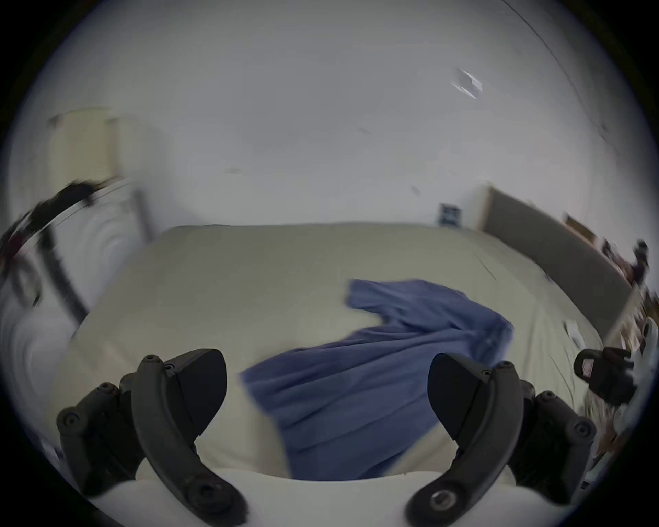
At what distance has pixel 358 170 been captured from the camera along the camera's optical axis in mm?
901

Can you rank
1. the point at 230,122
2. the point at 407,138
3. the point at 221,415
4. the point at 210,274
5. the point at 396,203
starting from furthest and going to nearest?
the point at 396,203 > the point at 407,138 > the point at 230,122 > the point at 210,274 > the point at 221,415

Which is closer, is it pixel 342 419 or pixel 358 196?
pixel 342 419

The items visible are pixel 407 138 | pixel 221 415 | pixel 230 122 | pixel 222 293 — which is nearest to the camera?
pixel 221 415

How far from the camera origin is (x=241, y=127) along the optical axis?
0.700m

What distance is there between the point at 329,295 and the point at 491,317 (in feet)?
1.420

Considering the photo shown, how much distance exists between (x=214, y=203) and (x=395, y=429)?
1.125 meters

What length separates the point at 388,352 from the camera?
340 millimetres

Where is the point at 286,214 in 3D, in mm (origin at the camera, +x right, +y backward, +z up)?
(-228, -973, 256)

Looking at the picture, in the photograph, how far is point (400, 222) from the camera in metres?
1.019

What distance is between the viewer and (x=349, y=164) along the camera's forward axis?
2.890ft

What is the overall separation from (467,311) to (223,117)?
3.919ft

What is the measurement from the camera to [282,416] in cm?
23.9

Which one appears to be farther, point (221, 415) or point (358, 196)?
point (358, 196)

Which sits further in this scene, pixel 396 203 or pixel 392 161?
pixel 396 203

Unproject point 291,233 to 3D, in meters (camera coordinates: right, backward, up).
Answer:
(-0.163, -0.808, 0.130)

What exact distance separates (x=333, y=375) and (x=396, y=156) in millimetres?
1011

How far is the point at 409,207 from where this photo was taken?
1.046 meters

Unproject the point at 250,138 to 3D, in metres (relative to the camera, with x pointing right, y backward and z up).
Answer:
(-0.374, -0.739, 0.589)

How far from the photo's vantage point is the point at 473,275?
0.595m

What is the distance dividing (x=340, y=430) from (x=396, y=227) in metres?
0.899

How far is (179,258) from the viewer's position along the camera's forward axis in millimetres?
591

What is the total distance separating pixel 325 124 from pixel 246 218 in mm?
617
